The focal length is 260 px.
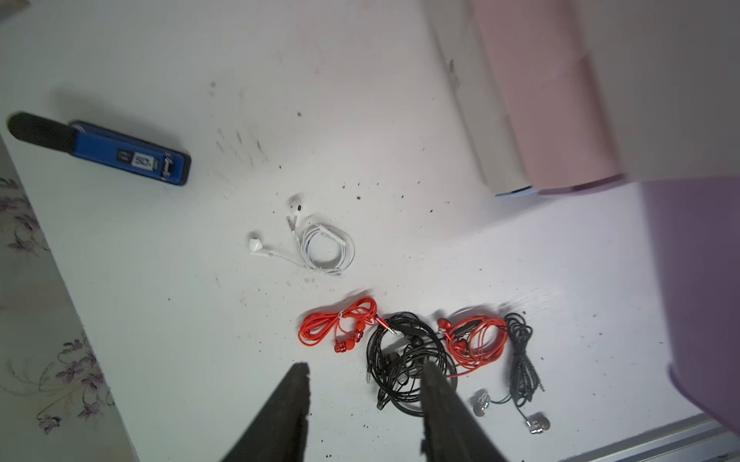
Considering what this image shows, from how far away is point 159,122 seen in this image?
0.307m

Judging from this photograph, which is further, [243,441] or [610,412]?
[610,412]

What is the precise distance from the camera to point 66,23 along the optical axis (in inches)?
12.13

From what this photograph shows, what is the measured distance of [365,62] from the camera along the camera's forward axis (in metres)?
0.289

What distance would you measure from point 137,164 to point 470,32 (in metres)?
0.340

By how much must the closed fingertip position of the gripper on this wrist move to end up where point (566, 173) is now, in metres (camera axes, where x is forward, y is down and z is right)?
(0.063, -0.081, 0.123)

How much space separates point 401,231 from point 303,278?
0.413 feet

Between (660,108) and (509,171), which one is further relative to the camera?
(509,171)

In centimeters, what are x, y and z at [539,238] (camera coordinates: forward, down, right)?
(28.6, 1.2, 19.3)

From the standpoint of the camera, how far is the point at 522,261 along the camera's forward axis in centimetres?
28.8

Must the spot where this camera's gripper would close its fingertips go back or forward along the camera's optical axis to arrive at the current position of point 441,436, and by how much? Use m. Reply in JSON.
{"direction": "back", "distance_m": 0.024}

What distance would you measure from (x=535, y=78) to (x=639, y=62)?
0.207 feet

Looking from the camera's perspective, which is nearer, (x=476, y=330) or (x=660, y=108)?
(x=660, y=108)

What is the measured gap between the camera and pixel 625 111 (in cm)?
11.3

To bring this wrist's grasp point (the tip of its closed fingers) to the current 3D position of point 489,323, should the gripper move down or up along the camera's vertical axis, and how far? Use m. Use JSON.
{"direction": "down", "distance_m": 0.049}

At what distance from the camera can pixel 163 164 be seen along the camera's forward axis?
0.279 meters

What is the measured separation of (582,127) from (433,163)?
0.156 metres

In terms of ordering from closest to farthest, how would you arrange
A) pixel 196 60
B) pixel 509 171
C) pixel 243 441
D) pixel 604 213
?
pixel 243 441, pixel 509 171, pixel 604 213, pixel 196 60

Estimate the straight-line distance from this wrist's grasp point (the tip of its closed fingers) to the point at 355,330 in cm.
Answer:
21.1

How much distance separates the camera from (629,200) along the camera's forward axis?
10.94 inches

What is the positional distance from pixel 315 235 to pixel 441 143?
0.173m

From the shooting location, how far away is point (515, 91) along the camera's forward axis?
0.180m

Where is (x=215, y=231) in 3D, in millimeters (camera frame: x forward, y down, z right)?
(309, 5, -178)

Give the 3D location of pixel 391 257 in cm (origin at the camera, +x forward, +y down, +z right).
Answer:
(29.8, 3.3, 3.0)

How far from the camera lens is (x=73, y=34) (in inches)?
12.13

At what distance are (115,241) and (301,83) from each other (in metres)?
0.290

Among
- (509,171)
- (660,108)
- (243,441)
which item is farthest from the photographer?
(509,171)
